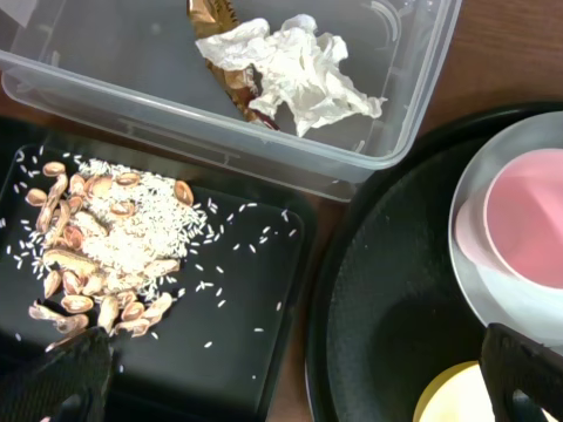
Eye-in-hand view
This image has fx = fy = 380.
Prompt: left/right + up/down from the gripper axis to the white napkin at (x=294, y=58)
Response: left: 0.3 cm and up: 5.2 cm

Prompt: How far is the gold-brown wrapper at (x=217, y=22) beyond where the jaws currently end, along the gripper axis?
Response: around 26.6 cm

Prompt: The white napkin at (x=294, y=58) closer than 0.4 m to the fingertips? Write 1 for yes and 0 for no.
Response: 1

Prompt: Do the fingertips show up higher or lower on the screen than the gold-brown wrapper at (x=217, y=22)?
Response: lower

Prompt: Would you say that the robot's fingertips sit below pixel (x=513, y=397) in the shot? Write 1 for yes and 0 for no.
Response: 0

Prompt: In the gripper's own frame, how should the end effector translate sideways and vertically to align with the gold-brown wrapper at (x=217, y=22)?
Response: left: 6.6 cm and up: 7.5 cm

